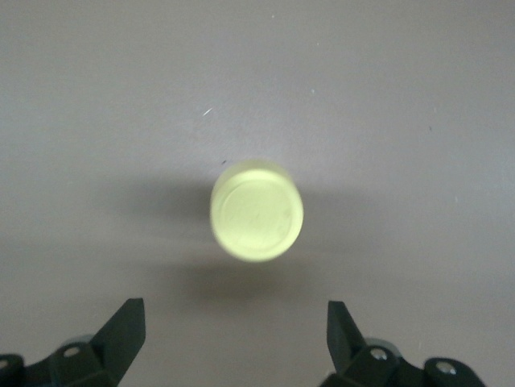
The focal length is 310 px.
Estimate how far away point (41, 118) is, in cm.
25.7
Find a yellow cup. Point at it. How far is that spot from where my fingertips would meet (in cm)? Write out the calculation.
Where the fingertips would meet: pixel (239, 308), depth ≈ 16.4 cm
Yellow cup: pixel (256, 201), depth ≈ 18.5 cm
Forward = object depth - fingertip depth = 18.5 - 16.4 = 2.1 cm
Right of the fingertips ≈ 0.9 cm
Down from the fingertips ≈ -5.5 cm
Total distance = √(forward² + right² + down²) = √(2.1² + 0.9² + (-5.5)²) = 6.0 cm
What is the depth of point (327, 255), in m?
0.276
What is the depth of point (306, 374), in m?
0.283
